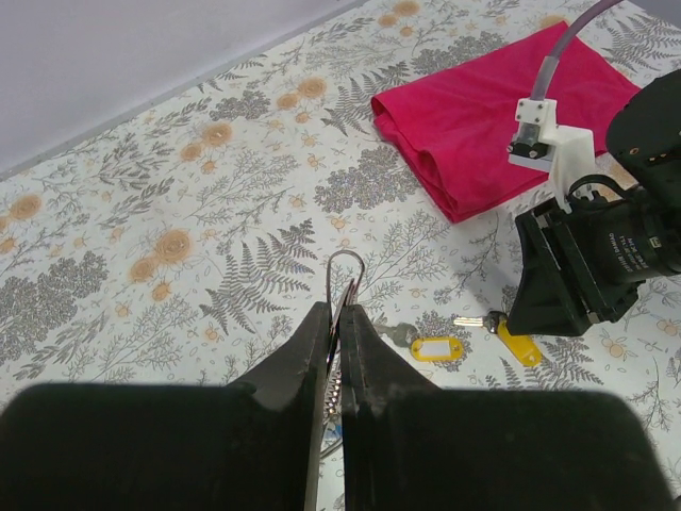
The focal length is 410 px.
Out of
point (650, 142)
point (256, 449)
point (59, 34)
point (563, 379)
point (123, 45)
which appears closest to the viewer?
point (256, 449)

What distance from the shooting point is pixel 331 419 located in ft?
1.240

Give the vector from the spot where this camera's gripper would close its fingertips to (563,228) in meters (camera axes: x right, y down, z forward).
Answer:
(0.158, -0.042, 0.139)

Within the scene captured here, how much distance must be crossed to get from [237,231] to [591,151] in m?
0.355

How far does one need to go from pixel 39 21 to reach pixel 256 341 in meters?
0.447

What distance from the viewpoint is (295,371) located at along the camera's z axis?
0.277 ft

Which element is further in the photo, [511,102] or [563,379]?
[511,102]

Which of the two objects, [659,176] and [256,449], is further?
[659,176]

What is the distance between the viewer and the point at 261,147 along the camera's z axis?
0.533 meters

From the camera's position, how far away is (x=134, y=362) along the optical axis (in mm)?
419

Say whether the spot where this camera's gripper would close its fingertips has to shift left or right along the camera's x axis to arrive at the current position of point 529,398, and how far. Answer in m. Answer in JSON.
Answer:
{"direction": "right", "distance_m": 0.019}

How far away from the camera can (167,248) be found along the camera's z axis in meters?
0.477

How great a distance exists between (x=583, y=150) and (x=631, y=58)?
0.388m

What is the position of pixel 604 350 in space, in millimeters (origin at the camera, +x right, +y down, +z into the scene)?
(246, 84, 385)

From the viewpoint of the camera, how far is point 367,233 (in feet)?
1.519

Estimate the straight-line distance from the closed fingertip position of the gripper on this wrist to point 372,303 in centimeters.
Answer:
28.1

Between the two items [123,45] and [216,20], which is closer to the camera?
[123,45]

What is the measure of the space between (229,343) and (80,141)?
384 mm

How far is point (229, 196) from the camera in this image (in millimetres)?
503

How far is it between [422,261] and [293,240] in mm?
146

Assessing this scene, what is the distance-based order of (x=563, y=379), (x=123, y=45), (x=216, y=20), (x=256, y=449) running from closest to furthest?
(x=256, y=449) < (x=563, y=379) < (x=123, y=45) < (x=216, y=20)

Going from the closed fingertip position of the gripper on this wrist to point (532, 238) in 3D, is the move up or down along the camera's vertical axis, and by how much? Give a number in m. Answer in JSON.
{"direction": "up", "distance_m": 0.035}

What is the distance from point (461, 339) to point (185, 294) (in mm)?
292

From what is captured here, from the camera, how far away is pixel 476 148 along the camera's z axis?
18.32 inches

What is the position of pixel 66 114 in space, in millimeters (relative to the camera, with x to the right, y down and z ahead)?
(-383, -203, 566)

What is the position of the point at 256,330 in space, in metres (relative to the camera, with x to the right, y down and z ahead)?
(-0.088, 0.071, 0.423)

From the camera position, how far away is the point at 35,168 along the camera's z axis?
551 mm
